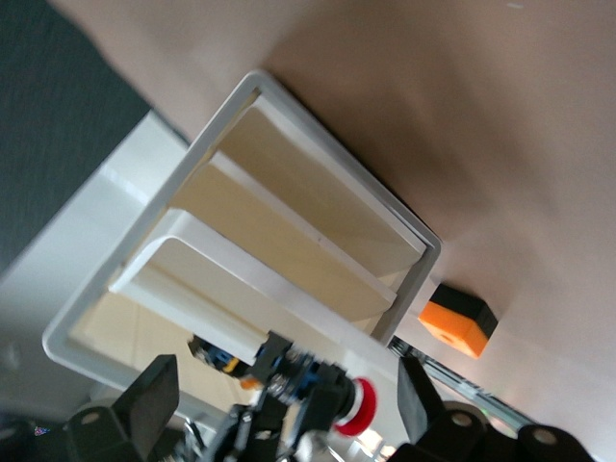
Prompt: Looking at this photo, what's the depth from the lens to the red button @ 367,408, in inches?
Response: Its depth is about 10.6 inches.

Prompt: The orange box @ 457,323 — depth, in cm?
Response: Estimated at 52.0 centimetres.

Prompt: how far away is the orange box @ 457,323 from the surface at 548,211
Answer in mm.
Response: The distance is about 292 millimetres.

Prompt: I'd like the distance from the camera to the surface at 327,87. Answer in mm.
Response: Approximately 308 millimetres.

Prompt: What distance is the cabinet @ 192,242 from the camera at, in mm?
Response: It's roughly 220 millimetres from the lens.

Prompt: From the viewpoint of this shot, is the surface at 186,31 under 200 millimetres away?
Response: no

